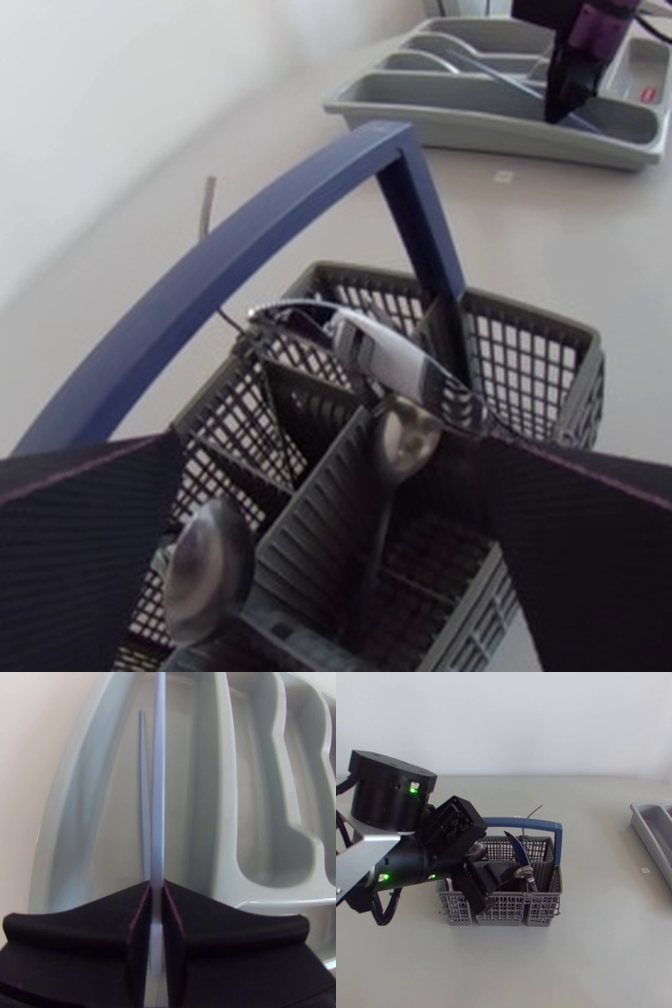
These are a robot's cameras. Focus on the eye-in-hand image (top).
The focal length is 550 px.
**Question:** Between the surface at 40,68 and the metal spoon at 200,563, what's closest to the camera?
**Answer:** metal spoon at 200,563

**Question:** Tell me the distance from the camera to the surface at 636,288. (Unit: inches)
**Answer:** 13.9

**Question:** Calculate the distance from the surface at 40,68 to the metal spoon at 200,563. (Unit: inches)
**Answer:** 26.5

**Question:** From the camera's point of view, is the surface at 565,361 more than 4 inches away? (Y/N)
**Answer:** Y

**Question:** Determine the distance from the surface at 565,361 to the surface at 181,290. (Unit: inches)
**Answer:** 6.8

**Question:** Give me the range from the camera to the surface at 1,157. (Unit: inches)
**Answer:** 22.1

